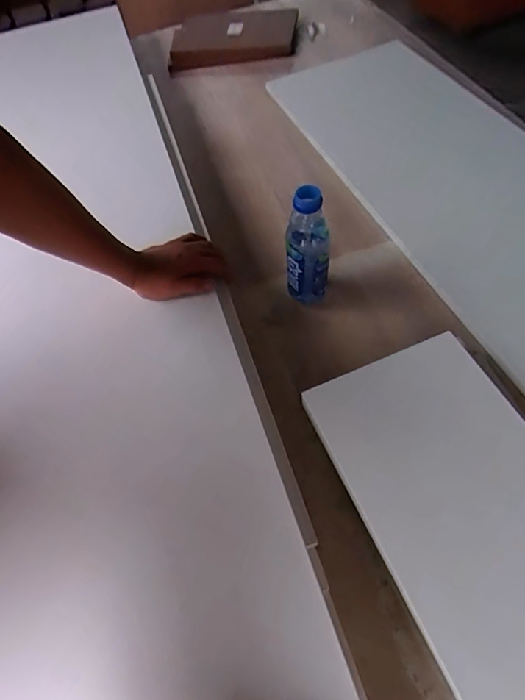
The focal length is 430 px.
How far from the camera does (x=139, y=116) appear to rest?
1362mm

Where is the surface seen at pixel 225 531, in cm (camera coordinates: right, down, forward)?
(-4.0, 19.5, 45.9)

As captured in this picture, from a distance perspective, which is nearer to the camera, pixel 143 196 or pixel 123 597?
pixel 123 597

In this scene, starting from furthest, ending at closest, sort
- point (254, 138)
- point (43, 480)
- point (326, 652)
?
point (254, 138), point (43, 480), point (326, 652)

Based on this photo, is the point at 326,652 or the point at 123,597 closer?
the point at 326,652

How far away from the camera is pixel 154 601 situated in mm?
447

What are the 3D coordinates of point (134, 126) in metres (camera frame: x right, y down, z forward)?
(-0.416, -0.728, 1.397)

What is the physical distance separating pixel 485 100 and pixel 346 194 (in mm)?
520

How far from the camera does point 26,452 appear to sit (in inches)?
20.75

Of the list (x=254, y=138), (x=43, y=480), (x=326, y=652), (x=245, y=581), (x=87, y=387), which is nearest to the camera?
(x=326, y=652)

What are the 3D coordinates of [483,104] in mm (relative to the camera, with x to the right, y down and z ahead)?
(534, -595, 1035)

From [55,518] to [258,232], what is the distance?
1.988ft

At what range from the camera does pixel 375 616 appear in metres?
0.49

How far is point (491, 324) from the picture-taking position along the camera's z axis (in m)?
1.37

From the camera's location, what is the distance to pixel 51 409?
566mm

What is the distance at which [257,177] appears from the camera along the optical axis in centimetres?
93.6

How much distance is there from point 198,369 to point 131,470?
0.477ft

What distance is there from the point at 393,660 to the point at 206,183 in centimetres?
91.9

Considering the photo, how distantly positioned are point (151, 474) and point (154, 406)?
0.284 feet

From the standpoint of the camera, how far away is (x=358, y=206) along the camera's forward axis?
82.3cm

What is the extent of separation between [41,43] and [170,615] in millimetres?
1848

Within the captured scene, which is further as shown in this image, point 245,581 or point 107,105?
point 107,105

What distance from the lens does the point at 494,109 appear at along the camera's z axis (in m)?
1.01
